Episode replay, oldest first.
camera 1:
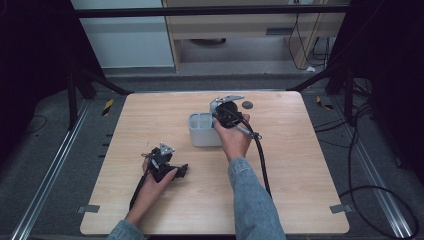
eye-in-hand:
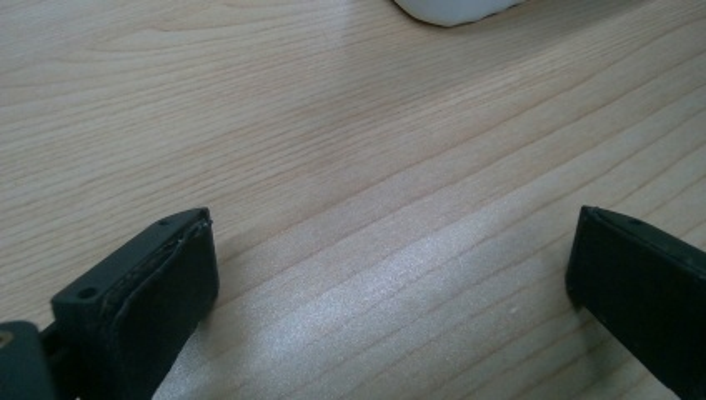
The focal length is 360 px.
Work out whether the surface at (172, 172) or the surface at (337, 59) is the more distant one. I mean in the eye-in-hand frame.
the surface at (337, 59)
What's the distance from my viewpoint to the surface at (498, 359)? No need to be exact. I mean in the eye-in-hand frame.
about 9 cm
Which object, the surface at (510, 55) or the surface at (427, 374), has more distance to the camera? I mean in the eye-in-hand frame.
the surface at (510, 55)
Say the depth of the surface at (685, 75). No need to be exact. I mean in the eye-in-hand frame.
about 13 cm
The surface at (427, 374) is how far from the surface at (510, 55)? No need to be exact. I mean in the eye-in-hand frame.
about 12 cm
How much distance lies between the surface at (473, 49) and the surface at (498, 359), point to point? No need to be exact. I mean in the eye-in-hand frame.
about 11 cm
